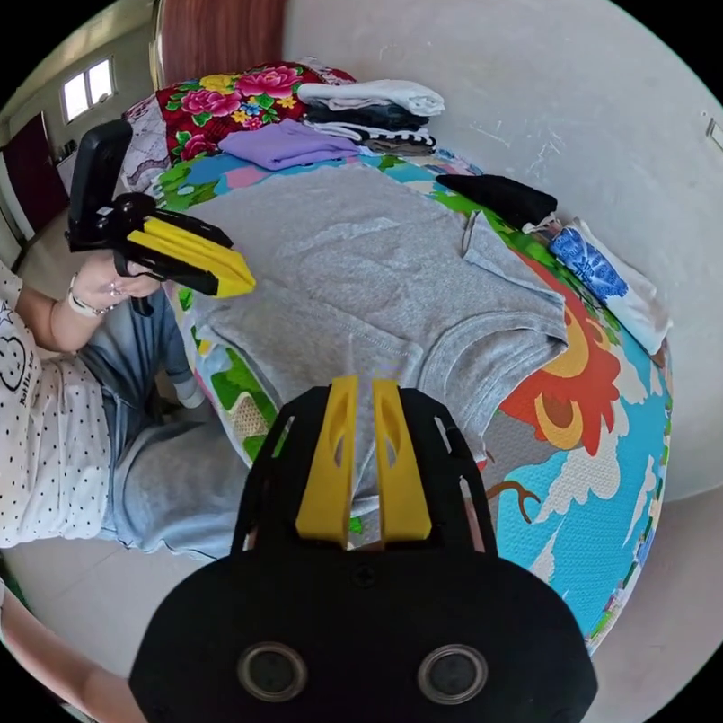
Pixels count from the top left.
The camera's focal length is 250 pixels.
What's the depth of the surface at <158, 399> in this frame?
576 millimeters
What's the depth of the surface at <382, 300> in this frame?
301 millimeters
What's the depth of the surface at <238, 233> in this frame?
361 millimeters
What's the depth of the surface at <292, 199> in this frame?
431 millimeters
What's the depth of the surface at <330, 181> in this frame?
494 millimeters
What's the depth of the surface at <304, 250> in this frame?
341 millimeters
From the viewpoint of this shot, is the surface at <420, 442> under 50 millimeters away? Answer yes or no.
No
